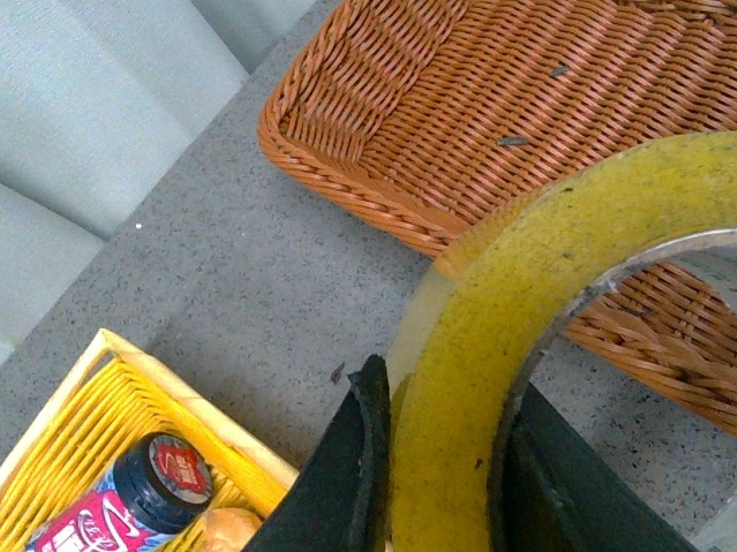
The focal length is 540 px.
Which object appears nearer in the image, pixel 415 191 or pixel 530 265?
pixel 530 265

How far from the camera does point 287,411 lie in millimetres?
297

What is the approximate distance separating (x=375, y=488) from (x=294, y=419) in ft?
0.772

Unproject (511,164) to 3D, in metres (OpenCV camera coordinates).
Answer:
(0.079, -0.062, 0.296)

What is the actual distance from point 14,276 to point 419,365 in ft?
1.197

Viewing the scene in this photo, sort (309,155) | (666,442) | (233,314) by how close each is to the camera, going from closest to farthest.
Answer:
(666,442) < (309,155) < (233,314)

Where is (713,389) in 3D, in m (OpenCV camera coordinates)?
(0.117, 0.039, 0.177)

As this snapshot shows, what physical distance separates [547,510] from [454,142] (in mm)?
269

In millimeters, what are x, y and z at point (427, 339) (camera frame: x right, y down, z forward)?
(8, 9, 75)

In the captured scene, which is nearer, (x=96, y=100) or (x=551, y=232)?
(x=551, y=232)

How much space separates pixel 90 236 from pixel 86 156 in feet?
0.194

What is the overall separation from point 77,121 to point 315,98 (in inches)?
6.12

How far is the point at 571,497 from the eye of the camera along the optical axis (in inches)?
2.52

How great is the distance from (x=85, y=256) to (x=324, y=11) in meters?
0.256

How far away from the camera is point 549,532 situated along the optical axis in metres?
0.068

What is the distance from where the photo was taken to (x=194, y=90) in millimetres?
390

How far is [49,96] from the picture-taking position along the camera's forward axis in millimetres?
320

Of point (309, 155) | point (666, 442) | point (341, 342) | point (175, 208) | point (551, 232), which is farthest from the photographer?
point (175, 208)

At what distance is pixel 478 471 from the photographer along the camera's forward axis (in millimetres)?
75

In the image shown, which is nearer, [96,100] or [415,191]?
[415,191]

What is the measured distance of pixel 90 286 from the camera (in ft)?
1.258

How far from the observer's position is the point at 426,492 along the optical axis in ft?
0.246

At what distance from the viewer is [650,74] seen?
28.8cm
